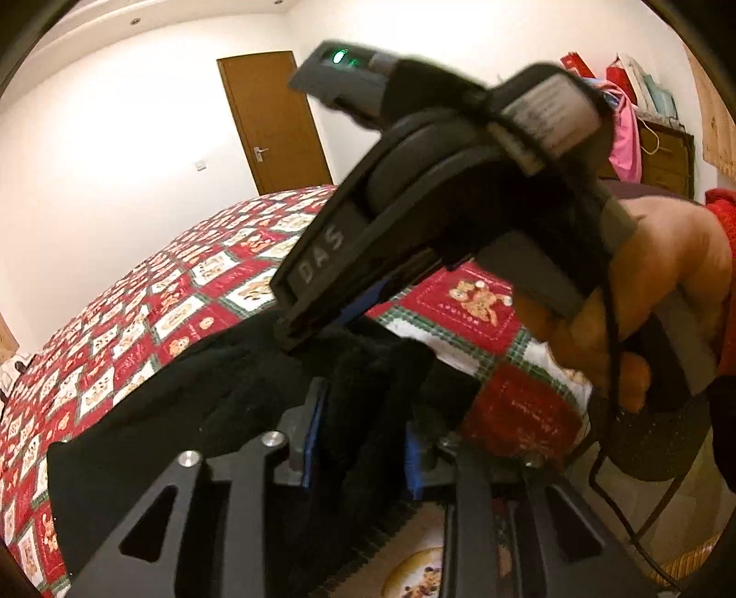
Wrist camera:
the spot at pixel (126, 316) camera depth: 44.8 centimetres
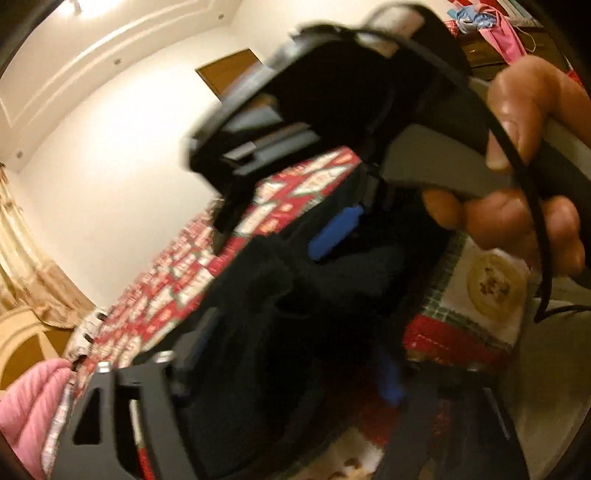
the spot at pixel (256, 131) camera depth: 8.3 centimetres
